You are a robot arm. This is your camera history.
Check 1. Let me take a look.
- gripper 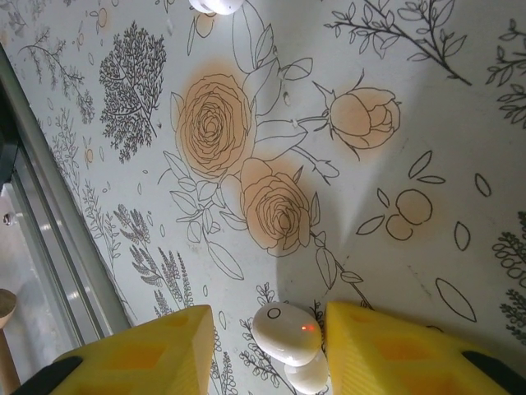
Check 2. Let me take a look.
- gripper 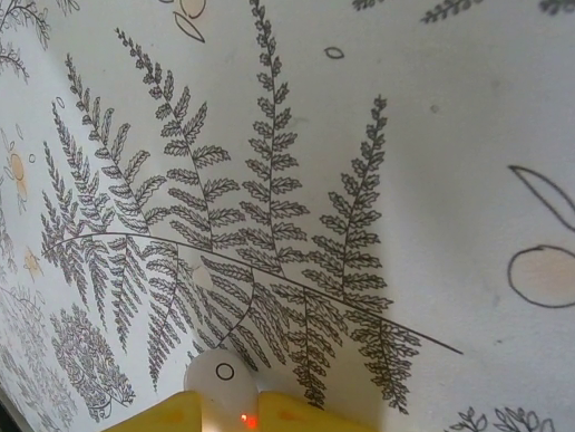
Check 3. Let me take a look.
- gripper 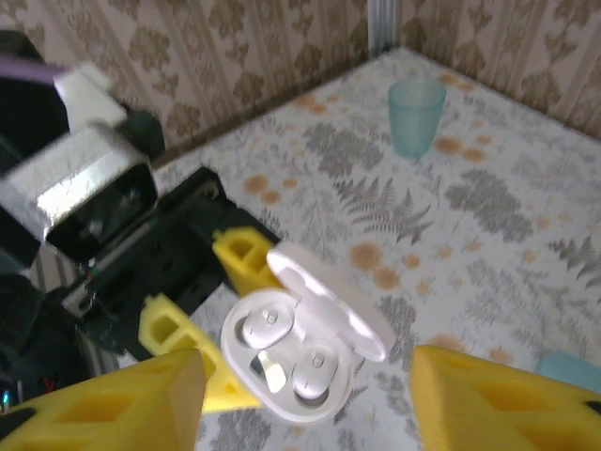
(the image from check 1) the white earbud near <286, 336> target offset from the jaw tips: 0.5 cm right, 0.4 cm down, 0.3 cm back
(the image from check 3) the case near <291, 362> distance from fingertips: 5.6 cm
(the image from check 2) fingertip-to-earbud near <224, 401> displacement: 0.1 cm left, 0.4 cm up, 0.1 cm forward
